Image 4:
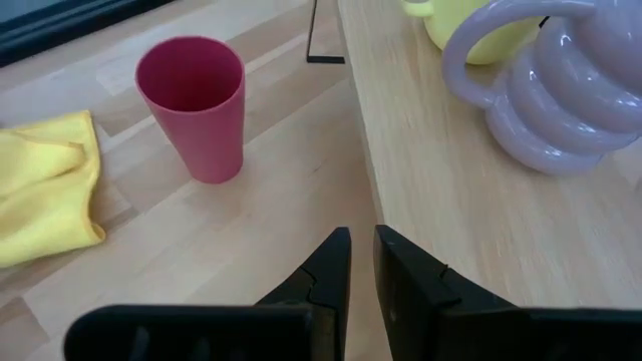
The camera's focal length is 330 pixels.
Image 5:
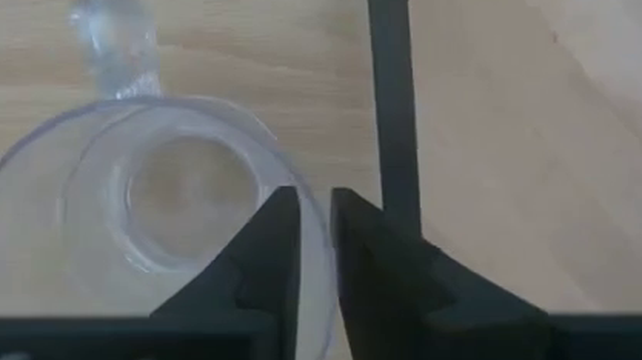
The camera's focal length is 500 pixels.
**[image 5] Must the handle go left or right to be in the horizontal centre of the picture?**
Right.

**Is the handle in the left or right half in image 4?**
Right.

